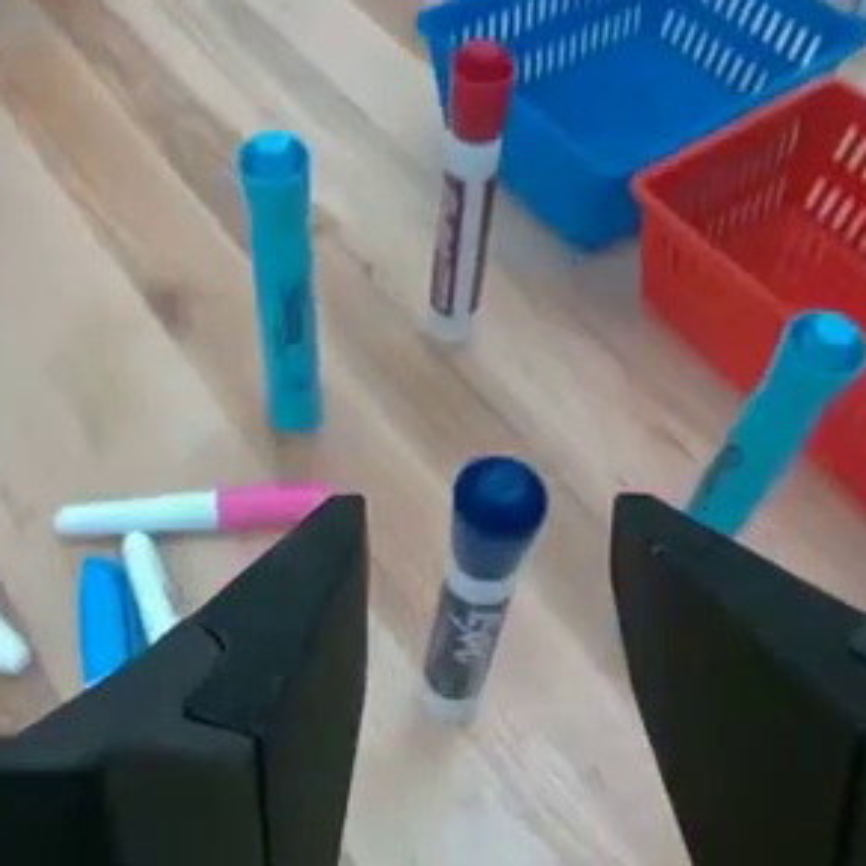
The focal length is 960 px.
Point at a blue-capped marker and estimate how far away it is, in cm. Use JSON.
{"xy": [820, 360], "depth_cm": 20.9}
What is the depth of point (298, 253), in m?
0.26
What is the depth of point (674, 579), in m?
0.09
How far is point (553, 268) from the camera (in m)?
0.38
